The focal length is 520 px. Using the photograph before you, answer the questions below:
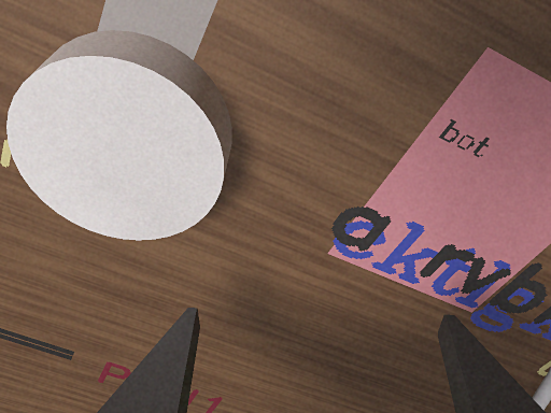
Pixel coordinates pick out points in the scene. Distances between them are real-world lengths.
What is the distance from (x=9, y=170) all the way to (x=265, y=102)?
0.246 ft

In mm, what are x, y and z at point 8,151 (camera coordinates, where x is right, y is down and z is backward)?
(-72, -15, -140)

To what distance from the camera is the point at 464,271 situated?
15.7 centimetres

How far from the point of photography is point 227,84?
124 millimetres

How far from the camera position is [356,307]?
17.0 centimetres

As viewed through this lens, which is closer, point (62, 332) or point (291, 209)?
point (291, 209)

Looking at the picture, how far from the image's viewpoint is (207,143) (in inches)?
4.59

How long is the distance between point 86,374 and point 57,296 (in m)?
0.045

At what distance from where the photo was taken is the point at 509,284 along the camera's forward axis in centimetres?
16.0

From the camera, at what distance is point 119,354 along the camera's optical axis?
194mm

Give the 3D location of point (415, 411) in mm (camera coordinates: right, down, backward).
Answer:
(56, 81, -206)

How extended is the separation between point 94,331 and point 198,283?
0.049 metres

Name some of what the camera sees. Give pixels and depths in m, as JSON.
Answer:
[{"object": "cap", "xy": [122, 136], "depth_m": 0.117}]

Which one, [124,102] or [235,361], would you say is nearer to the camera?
[124,102]

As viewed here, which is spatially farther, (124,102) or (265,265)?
(265,265)

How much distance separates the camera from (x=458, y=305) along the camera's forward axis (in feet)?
0.547

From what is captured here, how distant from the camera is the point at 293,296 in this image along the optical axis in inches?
6.63

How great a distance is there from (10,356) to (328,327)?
0.123 m
